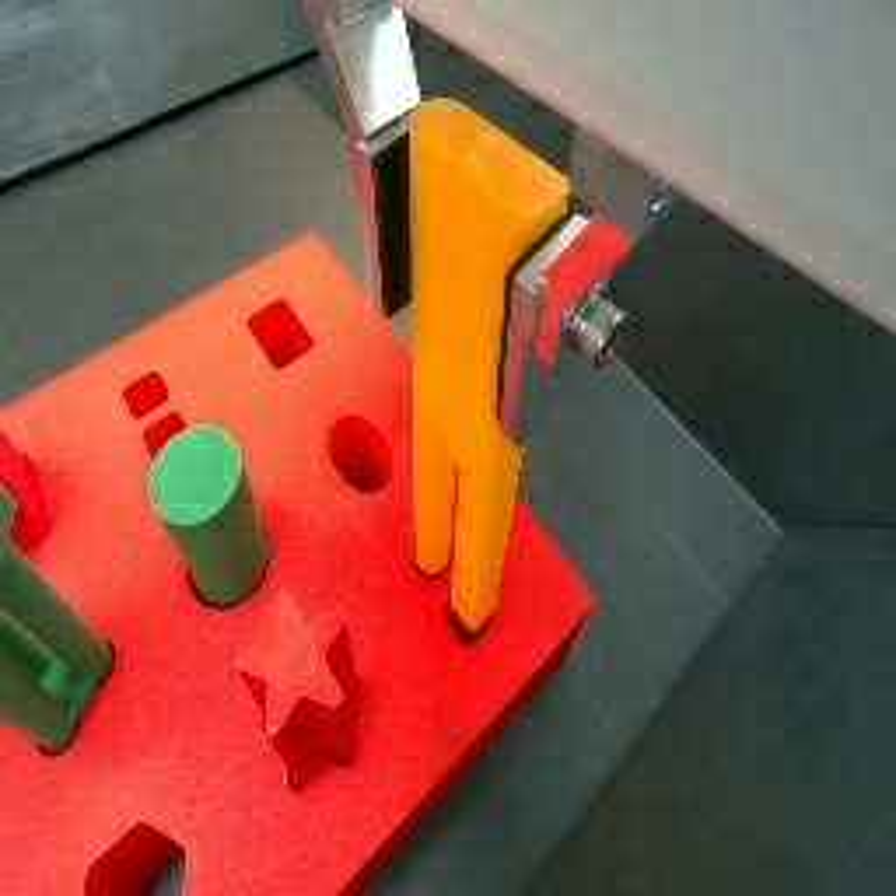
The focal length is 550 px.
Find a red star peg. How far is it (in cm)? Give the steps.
Pixel: (299, 673)
Edges: (274, 607), (342, 761)
Apparent size = √((342 - 274)² + (761 - 607)²) = 168 px
True size ≈ 5.3 cm
Depth = focal length · true size / apparent size = 550 · 5.3 / 168 = 17.4 cm
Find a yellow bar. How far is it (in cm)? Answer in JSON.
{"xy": [484, 201], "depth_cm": 11.2}
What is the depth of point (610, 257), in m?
0.102
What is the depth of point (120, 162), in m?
0.431
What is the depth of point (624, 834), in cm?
22.0
